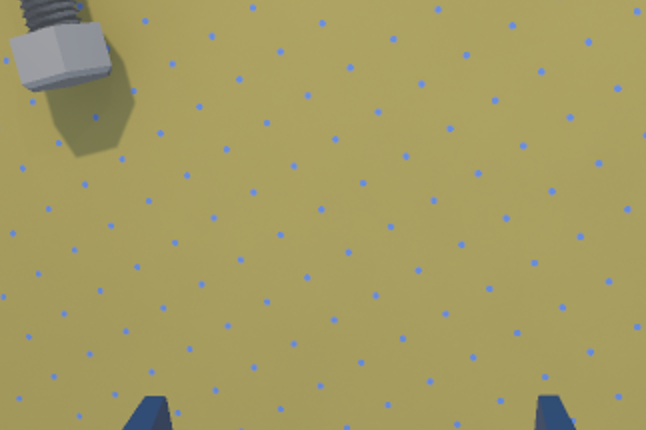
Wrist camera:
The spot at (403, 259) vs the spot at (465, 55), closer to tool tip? the spot at (403, 259)
